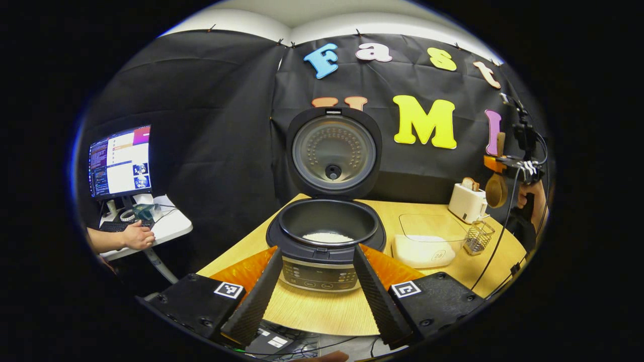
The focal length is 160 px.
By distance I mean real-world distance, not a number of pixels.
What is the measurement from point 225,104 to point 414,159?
1046mm

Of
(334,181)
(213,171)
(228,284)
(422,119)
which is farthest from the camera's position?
(213,171)

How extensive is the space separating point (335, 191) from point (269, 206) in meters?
0.736

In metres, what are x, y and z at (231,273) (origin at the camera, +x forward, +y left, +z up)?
(0.082, 0.063, -0.072)

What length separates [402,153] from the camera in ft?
2.237

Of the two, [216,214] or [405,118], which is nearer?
[405,118]

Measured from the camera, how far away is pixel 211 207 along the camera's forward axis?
75.0 cm

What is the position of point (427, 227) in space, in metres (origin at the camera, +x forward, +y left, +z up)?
(0.469, -0.388, -0.184)

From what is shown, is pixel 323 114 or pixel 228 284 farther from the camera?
pixel 323 114

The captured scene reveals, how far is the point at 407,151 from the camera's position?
2.195 ft

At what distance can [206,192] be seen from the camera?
2.358 feet

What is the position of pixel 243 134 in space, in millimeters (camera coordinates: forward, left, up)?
(795, 440, 309)

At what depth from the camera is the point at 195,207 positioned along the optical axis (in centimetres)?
68.5

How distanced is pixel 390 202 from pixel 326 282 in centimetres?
65.9

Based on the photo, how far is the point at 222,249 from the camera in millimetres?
815

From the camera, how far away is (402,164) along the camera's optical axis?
0.694 m

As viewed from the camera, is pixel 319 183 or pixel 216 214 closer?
pixel 319 183

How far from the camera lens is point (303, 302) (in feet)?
0.679

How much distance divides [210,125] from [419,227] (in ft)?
3.597

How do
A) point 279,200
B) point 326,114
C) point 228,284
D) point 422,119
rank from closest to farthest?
point 228,284
point 326,114
point 422,119
point 279,200

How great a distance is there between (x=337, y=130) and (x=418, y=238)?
0.387 metres

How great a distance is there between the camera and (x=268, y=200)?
0.983 meters

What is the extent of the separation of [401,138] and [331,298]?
29.60 inches
